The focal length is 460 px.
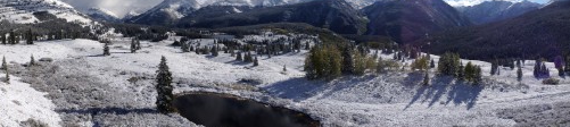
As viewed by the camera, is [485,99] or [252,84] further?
[252,84]

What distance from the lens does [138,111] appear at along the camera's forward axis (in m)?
50.0

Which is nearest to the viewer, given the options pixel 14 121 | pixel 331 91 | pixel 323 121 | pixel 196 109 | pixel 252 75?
pixel 14 121

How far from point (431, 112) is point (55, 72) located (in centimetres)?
5880

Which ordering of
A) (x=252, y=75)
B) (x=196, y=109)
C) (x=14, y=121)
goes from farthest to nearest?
(x=252, y=75)
(x=196, y=109)
(x=14, y=121)

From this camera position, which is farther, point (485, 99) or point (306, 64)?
point (306, 64)

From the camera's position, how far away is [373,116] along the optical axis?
161 ft

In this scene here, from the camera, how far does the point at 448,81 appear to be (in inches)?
2680

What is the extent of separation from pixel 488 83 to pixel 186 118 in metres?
43.5

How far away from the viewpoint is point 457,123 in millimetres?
43847

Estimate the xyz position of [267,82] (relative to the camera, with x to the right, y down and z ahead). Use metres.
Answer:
(-2.18, 3.05, 77.62)

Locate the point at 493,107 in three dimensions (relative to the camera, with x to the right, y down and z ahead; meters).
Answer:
(24.27, 5.21, 50.20)

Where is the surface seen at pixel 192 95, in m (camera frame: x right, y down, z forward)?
(-11.54, 4.26, 65.15)

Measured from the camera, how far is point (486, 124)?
42.0m

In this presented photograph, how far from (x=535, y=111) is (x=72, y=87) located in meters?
54.2

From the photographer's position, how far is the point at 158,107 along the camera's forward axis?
5148cm

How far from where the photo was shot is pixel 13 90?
5196 centimetres

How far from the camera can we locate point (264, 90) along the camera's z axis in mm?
70624

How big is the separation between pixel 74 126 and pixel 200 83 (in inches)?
1245

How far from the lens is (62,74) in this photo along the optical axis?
77042mm

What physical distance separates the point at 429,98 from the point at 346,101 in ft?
37.1

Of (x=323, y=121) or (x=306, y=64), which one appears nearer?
(x=323, y=121)

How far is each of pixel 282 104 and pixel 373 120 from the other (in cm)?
1513
